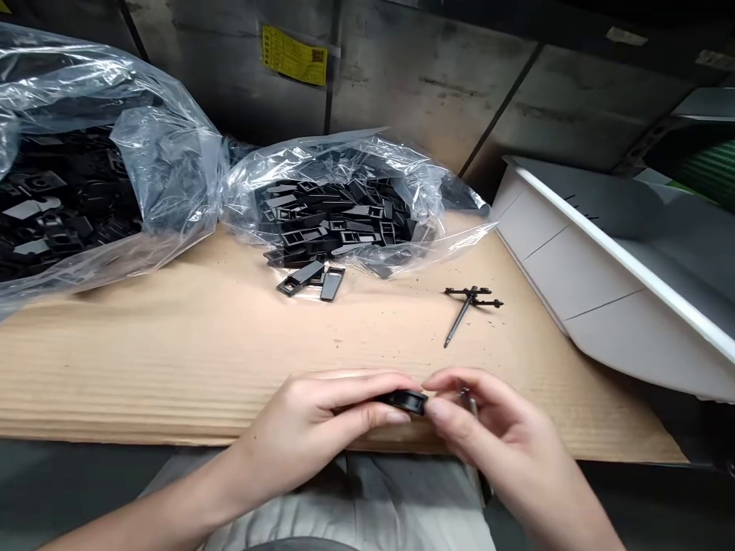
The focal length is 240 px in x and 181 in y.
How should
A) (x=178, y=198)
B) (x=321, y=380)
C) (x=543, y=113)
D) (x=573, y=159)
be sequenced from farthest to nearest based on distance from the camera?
(x=573, y=159)
(x=543, y=113)
(x=178, y=198)
(x=321, y=380)

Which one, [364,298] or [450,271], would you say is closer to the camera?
[364,298]

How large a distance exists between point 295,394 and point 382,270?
193mm

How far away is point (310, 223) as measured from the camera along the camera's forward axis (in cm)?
29.8

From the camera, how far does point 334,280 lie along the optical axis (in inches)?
10.27

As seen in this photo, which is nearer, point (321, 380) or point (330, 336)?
point (321, 380)

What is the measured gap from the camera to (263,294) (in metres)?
0.241

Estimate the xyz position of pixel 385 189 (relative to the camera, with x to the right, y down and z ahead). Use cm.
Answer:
(2.7, -17.4, 37.3)

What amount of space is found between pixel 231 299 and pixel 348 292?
11.3 centimetres

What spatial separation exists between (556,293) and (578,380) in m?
0.120

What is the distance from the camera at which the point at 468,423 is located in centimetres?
12.7

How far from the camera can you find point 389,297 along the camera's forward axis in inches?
10.56

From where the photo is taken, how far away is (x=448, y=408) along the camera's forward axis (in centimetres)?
13.1

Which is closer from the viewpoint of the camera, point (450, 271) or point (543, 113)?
point (450, 271)

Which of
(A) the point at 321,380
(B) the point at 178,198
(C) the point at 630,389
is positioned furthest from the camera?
(C) the point at 630,389

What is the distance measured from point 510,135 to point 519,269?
30.4 cm

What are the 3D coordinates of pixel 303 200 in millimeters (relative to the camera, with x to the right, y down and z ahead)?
(-80, -126, 307)

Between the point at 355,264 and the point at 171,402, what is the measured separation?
0.218 metres

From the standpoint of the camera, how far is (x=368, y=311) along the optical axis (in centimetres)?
25.0

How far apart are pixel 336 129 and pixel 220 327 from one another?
0.453 metres

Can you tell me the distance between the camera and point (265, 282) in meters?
0.252

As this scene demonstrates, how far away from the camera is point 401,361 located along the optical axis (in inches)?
8.52

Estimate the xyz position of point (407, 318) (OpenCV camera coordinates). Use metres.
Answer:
(0.041, 0.060, 0.251)
